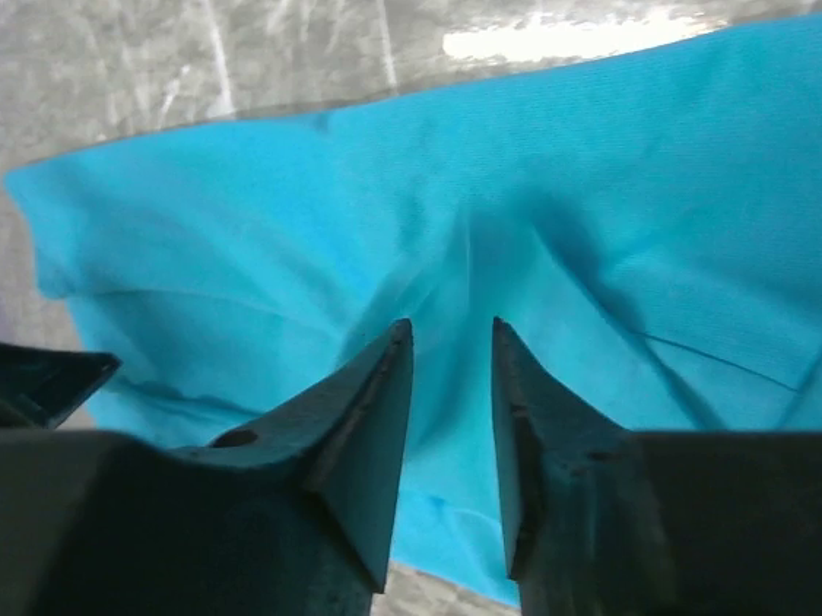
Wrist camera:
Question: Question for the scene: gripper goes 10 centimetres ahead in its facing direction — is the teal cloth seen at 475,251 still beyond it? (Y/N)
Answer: N

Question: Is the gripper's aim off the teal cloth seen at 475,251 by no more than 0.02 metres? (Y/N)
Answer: N

